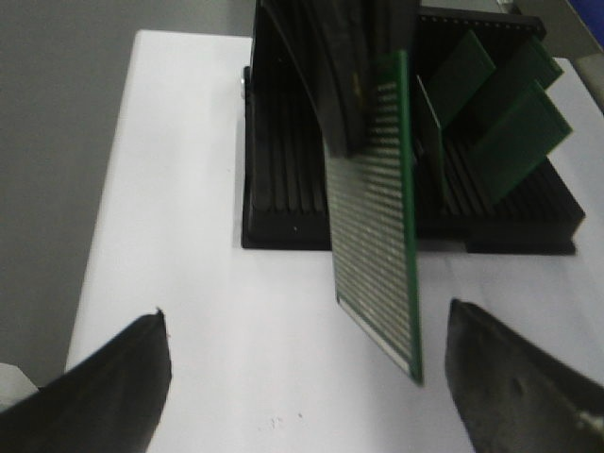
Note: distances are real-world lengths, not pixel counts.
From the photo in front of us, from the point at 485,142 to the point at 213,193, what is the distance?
224 mm

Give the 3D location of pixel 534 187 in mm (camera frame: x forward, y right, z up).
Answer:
(372, 187, 23)

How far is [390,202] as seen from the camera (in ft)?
0.412

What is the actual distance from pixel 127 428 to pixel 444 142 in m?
0.366

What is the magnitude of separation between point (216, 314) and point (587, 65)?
48.9 centimetres

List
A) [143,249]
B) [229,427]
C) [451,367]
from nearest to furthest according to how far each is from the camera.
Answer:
[451,367] < [229,427] < [143,249]

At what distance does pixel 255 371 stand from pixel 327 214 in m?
0.117

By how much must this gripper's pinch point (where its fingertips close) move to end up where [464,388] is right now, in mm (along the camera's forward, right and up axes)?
(-11, 34, -7)

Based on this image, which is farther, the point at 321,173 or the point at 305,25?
the point at 321,173

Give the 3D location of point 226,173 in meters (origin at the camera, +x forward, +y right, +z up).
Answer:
(0.388, -0.060, 0.036)

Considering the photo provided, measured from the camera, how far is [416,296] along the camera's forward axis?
126 mm

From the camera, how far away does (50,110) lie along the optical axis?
1.394 metres

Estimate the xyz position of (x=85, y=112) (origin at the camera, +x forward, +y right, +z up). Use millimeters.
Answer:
(1411, -644, 310)

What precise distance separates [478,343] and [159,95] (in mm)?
397

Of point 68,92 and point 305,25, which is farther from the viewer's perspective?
point 68,92

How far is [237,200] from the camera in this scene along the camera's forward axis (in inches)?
14.70

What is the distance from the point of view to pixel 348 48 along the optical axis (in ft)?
0.379

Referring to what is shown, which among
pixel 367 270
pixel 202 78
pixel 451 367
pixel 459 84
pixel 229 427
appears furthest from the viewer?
pixel 202 78

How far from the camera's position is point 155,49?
469 millimetres

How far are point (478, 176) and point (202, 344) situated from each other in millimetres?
249

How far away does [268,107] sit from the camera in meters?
0.405

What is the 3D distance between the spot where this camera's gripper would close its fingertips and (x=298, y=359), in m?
0.199

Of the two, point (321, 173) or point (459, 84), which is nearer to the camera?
point (321, 173)

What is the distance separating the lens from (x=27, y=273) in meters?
1.110

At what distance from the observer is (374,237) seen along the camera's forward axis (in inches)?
5.50

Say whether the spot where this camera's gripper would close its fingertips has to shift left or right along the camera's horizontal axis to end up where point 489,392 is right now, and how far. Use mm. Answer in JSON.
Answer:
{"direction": "right", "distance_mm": 35}

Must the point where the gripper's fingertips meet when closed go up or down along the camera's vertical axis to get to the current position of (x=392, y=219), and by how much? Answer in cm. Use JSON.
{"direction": "up", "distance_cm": 3.1}
